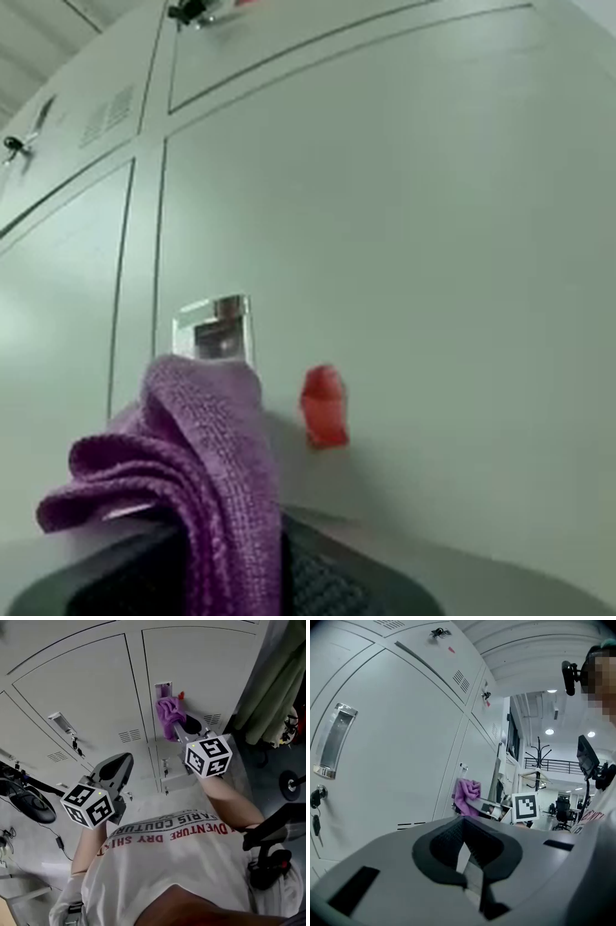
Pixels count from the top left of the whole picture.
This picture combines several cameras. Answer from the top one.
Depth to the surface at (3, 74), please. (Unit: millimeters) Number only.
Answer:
1075
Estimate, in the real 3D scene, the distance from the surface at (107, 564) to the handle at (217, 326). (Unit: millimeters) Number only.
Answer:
111
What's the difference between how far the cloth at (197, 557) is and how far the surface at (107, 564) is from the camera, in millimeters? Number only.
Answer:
22
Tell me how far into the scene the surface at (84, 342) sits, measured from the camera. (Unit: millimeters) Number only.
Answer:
179
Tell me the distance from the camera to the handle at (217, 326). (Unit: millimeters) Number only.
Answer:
151
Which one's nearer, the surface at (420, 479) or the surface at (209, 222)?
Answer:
surface at (420, 479)
